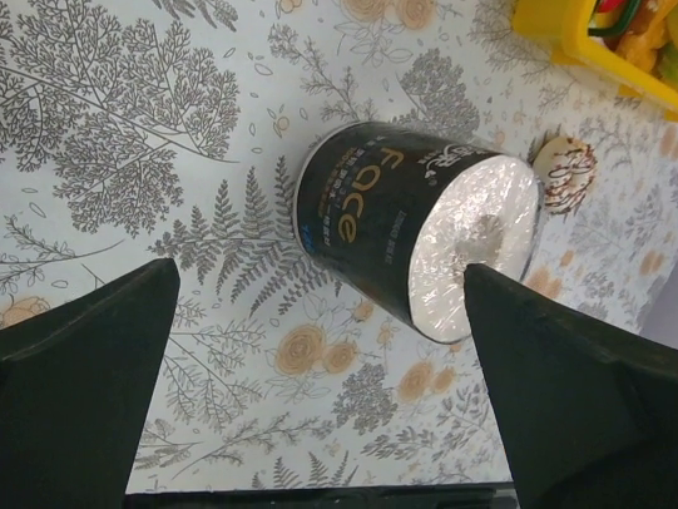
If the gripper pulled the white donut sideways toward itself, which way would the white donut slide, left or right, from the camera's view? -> left
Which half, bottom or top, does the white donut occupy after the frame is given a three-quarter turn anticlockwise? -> bottom
